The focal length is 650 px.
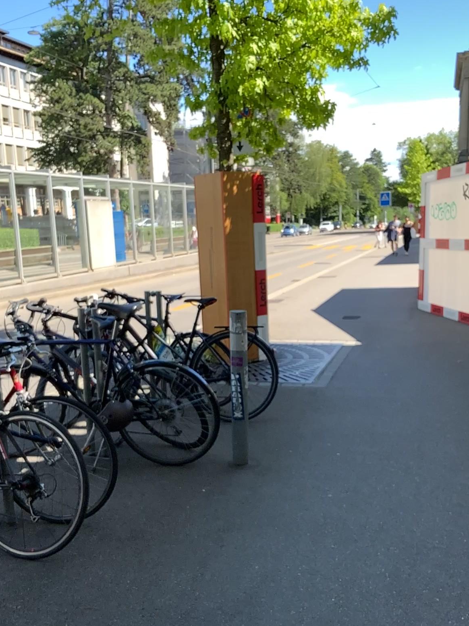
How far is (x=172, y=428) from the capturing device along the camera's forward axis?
393 cm

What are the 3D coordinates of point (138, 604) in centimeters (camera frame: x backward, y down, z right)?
(-249, 114, -37)

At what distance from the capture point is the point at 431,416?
4.70m

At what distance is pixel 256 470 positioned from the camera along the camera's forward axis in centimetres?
383

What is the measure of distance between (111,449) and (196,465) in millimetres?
924

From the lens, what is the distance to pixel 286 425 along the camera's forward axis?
15.4ft

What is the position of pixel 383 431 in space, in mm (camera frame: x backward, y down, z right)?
(-4418, 815, 1020)

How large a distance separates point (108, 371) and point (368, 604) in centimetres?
209

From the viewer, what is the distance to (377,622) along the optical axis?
230cm

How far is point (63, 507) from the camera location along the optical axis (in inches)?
135

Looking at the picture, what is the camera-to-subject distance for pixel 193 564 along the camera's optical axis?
9.08 ft

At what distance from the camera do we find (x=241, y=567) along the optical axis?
272 cm

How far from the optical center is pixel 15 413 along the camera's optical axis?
3.06 meters

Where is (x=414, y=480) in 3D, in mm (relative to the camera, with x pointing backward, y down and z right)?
(-3569, 928, 994)

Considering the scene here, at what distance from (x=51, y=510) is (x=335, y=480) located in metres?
1.56
